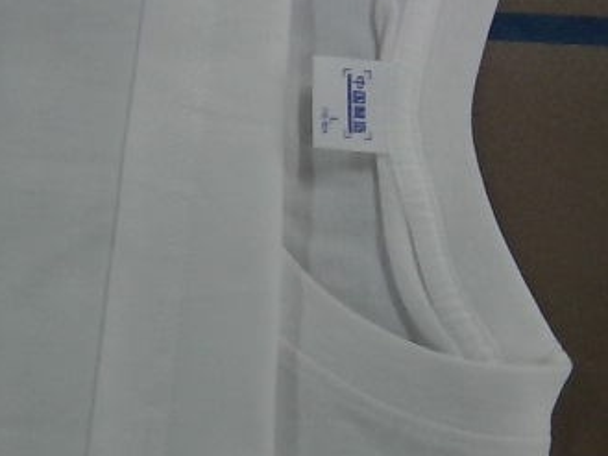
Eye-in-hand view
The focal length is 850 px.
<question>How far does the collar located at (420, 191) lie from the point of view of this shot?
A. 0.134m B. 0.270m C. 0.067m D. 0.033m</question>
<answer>B.</answer>
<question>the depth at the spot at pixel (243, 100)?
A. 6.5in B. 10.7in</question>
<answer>B.</answer>
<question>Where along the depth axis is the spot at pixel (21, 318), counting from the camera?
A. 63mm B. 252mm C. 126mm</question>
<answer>B.</answer>
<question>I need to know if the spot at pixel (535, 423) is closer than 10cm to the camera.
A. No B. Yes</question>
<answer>A.</answer>
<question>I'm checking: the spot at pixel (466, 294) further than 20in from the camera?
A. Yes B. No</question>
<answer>B.</answer>
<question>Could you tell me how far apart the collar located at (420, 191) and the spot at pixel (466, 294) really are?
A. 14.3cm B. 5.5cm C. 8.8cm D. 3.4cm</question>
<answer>D.</answer>
